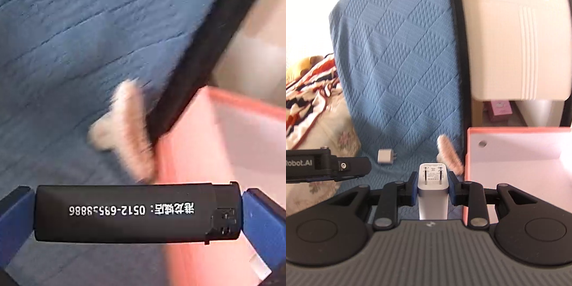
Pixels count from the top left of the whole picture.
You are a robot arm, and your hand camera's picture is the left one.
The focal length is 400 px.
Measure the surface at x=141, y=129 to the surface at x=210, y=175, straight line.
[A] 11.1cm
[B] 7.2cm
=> A
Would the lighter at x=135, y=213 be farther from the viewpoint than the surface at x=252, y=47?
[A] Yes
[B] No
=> B
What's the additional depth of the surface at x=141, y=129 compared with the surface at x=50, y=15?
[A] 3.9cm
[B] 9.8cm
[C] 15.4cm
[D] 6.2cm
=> B
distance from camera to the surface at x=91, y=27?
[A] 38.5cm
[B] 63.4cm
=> A
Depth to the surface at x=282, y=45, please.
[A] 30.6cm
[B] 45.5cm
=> B
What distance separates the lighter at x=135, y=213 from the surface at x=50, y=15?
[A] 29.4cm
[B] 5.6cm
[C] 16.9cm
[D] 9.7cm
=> A
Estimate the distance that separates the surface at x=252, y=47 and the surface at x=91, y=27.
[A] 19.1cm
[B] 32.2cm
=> A
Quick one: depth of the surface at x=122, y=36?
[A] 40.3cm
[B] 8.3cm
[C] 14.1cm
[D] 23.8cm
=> A
